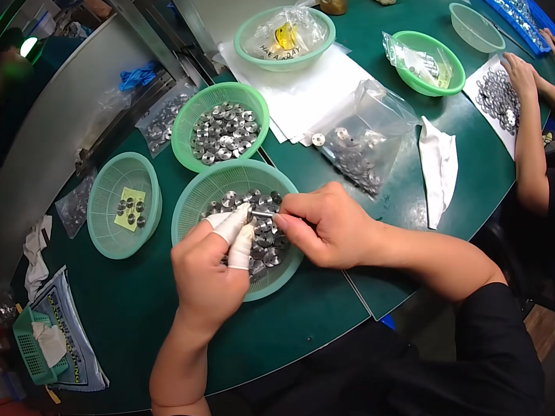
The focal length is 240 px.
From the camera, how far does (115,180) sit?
40.1 cm

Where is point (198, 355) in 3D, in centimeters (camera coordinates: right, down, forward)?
(-9.5, 18.2, 23.8)

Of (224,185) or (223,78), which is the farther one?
(223,78)

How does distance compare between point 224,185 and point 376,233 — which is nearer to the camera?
point 376,233

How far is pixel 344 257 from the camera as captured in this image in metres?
0.226

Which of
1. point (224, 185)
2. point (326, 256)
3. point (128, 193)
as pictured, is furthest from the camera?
point (128, 193)

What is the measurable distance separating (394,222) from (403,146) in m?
0.130

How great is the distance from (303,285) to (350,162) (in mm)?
198

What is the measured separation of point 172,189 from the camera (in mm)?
398

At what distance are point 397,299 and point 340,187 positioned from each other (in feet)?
0.703

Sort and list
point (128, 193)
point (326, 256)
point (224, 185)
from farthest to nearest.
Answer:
1. point (128, 193)
2. point (224, 185)
3. point (326, 256)

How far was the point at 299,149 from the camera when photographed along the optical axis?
37.6 centimetres

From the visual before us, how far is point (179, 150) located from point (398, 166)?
358 millimetres

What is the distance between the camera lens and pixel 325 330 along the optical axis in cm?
31.9

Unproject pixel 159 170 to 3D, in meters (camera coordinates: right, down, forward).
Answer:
(-0.225, -0.072, 0.411)

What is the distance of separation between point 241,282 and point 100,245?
310mm

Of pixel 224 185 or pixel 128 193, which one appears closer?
pixel 224 185

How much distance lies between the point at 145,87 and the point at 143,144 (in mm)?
123

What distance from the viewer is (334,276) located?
1.085 feet

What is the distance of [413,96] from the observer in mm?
366

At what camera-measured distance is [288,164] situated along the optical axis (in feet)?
1.240

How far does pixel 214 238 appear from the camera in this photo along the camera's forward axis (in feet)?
0.676

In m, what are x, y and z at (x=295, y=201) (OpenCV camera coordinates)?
(0.018, -0.007, 0.237)
